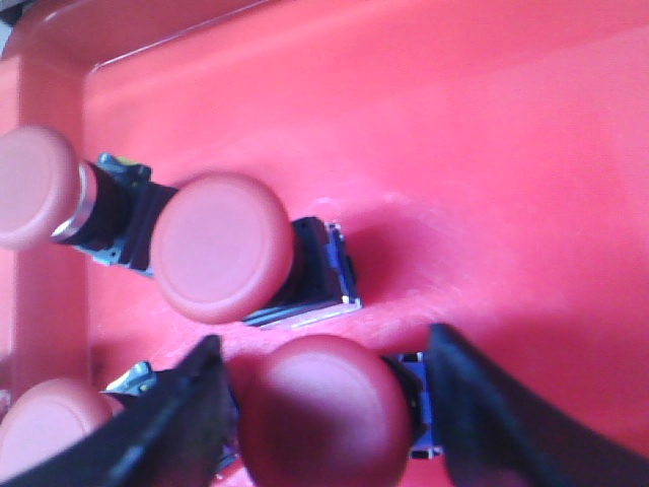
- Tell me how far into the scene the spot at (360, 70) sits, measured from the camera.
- 21.0cm.
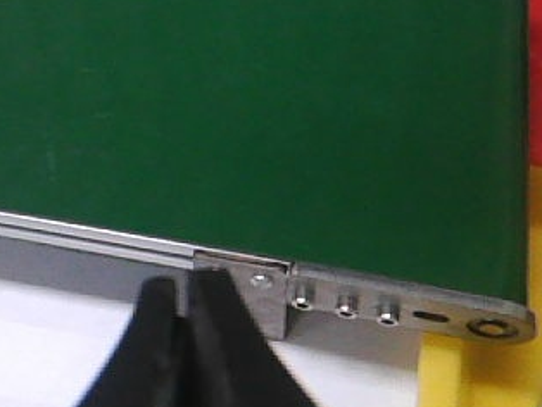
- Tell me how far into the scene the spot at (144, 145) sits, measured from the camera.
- 31.4cm.
